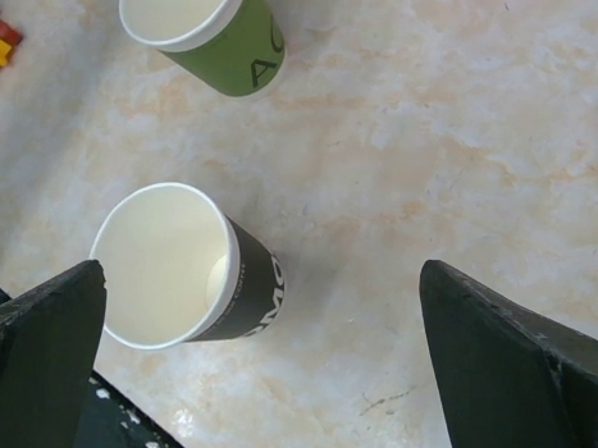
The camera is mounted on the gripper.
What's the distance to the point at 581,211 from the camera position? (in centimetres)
Approx. 32.2 centimetres.
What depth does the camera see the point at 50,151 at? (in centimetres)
Approx. 49.3 centimetres.
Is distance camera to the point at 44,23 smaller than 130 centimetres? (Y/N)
Y.
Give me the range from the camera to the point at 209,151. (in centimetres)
Approx. 42.8 centimetres.
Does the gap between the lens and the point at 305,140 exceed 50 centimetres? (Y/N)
N.
